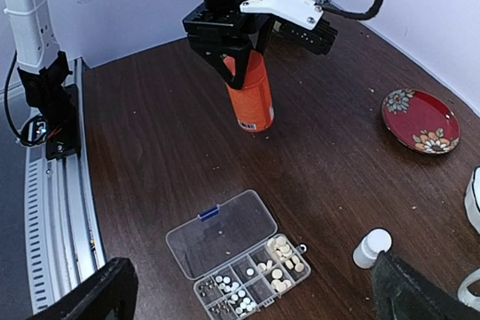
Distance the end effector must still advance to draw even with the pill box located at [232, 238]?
around 20.5 centimetres
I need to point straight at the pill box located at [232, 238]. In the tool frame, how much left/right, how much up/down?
2.4 centimetres left, 19.9 centimetres down
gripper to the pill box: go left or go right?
left
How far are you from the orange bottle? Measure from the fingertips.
around 30.2 centimetres
